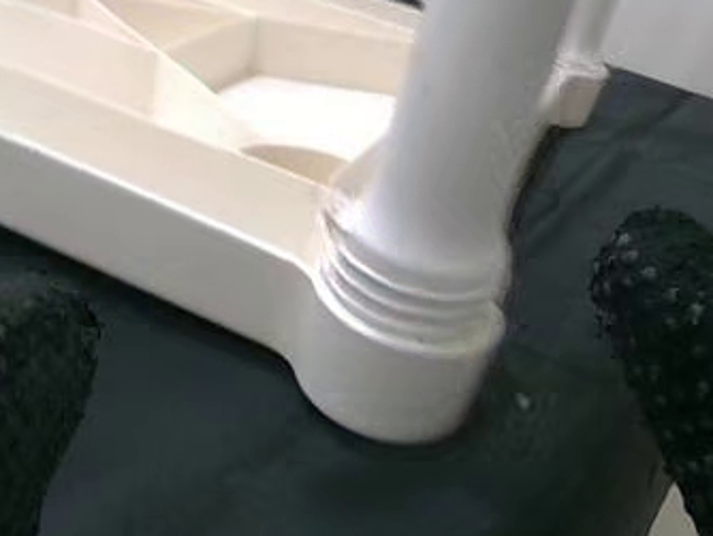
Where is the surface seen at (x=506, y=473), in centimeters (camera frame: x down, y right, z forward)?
(6.4, 4.6, 28.0)

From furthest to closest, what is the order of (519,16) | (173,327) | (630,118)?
(630,118)
(173,327)
(519,16)

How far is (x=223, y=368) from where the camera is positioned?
0.939 feet

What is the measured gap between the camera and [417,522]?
254 mm

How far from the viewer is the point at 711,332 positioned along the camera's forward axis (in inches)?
3.21

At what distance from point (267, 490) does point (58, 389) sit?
6.74 inches

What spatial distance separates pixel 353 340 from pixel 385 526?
0.180 ft

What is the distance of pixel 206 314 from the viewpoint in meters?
0.296

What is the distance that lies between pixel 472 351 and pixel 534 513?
5.1 cm

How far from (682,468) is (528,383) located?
23.3cm

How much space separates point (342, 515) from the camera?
0.818 feet

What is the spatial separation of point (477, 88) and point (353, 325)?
0.266ft

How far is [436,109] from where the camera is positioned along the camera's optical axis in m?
0.240

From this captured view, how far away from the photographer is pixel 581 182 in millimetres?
499

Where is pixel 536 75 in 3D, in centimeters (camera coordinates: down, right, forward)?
(-5.2, 4.8, 23.7)

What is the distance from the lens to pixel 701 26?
0.700 m

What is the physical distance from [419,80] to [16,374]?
181 millimetres

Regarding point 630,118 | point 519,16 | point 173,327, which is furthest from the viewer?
point 630,118

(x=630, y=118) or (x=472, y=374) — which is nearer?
(x=472, y=374)

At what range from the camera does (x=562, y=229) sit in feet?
1.444

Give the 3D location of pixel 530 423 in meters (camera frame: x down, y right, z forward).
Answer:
(0.052, 0.058, 0.300)

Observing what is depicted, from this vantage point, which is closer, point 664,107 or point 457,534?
point 457,534

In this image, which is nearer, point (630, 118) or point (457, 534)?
point (457, 534)
